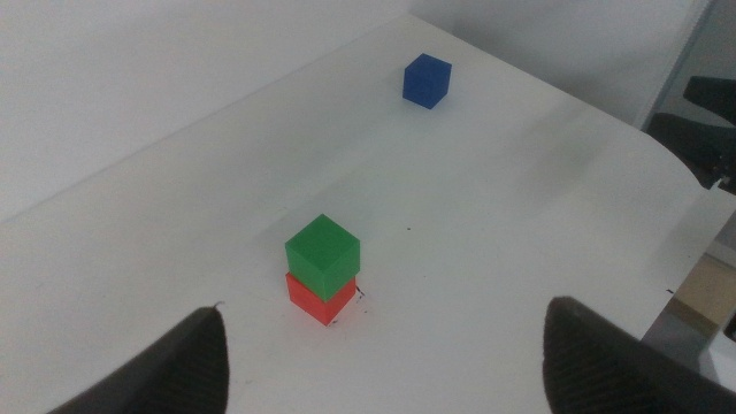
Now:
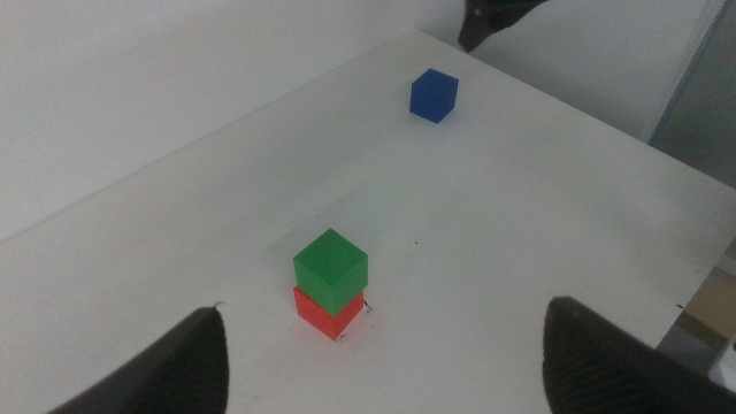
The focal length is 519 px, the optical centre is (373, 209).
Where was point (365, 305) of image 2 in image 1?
[357, 291]
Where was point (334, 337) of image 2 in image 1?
[326, 323]
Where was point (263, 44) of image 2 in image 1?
[255, 27]
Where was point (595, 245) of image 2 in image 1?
[587, 231]
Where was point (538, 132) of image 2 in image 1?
[532, 118]
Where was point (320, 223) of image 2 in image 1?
[312, 209]
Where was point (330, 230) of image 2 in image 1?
[322, 216]
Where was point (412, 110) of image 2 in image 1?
[405, 96]
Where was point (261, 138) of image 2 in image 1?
[253, 123]
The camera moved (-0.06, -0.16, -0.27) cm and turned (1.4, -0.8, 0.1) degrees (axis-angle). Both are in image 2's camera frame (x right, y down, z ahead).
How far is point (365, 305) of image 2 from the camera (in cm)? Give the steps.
Same point in image 1: (357, 291)
Lens distortion: small
Without the rotation = (357, 291) rotated by (-1.4, 0.8, -0.1) degrees = (364, 304)
Disparity in x = 364 − 365 = -1 px, too small to triangulate
Estimated depth ≈ 55.7 cm
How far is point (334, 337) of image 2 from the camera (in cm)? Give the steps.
Same point in image 1: (326, 323)
Lens distortion: small
Without the rotation = (326, 323) rotated by (-1.4, 0.8, -0.1) degrees = (333, 336)
Disparity in x = 333 − 334 = -1 px, too small to triangulate
Estimated depth ≈ 53.0 cm
